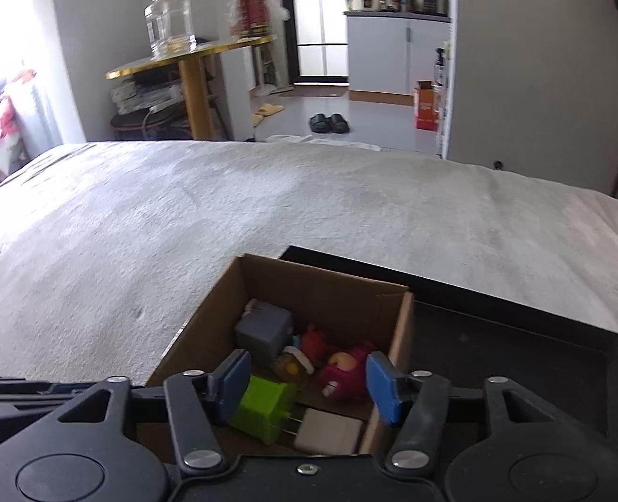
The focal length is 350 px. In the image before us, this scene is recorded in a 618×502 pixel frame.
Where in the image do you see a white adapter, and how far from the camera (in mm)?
(329, 432), 248 mm

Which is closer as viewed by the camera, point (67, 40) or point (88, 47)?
point (67, 40)

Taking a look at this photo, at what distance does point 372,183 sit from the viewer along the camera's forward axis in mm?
629

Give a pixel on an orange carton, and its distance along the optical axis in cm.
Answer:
[425,103], 201.3 cm

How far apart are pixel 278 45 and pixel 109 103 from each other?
2118mm

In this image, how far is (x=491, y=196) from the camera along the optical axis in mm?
571

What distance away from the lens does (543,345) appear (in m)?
0.311

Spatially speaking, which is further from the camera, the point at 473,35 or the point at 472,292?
the point at 473,35

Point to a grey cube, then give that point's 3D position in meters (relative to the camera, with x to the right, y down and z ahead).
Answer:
[263, 333], at (-0.039, 0.071, 0.296)

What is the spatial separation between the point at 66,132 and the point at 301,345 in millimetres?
1827

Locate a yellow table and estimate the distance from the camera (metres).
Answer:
(189, 56), 0.784 metres

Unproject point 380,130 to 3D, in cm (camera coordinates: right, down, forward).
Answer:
(45.5, -77.5, 214.1)

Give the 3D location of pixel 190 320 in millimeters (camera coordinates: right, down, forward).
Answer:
(-90, 52, 254)

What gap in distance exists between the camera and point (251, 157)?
753mm

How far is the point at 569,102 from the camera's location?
114.7cm

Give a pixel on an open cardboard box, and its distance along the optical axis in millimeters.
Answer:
(223, 307), 291 millimeters

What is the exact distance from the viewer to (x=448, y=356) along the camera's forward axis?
12.61 inches

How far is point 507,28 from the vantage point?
1.081m

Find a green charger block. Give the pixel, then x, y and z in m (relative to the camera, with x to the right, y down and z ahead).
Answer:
[263,404], at (-0.034, 0.113, 0.242)

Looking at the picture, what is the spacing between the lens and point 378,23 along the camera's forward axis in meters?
2.258

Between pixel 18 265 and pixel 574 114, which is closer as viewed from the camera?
pixel 18 265

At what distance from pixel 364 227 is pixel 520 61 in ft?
4.264

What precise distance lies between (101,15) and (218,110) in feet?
2.856
